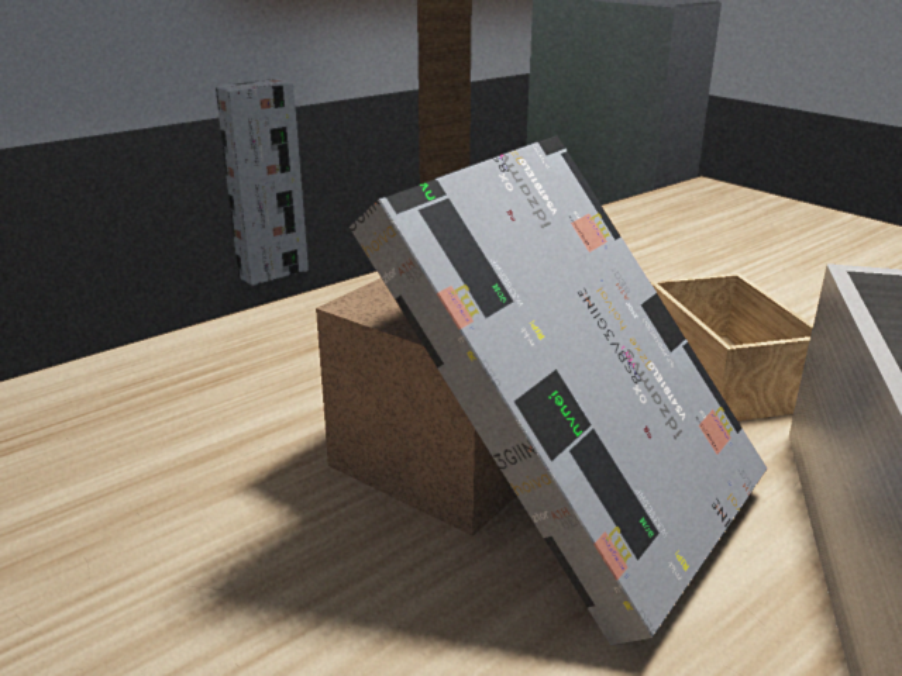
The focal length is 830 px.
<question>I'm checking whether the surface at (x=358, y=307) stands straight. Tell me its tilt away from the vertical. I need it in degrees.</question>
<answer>90 deg</answer>
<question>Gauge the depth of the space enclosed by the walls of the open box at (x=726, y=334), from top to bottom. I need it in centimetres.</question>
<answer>3.6 cm</answer>
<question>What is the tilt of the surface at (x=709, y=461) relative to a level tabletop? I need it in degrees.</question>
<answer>48 deg</answer>
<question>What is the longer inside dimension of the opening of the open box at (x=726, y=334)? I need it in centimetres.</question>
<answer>7.1 cm</answer>
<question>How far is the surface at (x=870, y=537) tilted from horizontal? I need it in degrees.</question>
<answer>90 deg</answer>
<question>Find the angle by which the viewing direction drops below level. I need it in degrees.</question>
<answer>27 deg</answer>
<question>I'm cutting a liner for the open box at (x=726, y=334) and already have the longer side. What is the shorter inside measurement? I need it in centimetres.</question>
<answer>4.5 cm</answer>
